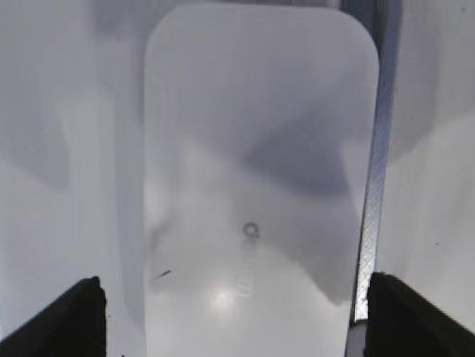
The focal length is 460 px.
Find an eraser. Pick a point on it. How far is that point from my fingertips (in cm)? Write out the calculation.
Where the fingertips would meet: pixel (233, 304), depth ≈ 12.1 cm
Eraser: pixel (254, 216), depth ≈ 13.1 cm
Forward = object depth - fingertip depth = 13.1 - 12.1 = 1.0 cm
Right of the fingertips ≈ 0.6 cm
Down from the fingertips ≈ -2.3 cm
Total distance = sqrt(forward^2 + right^2 + down^2) = sqrt(1.0^2 + 0.6^2 + (-2.3)^2) = 2.6 cm
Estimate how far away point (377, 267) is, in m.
0.177
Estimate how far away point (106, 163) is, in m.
0.164
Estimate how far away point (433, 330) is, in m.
0.089
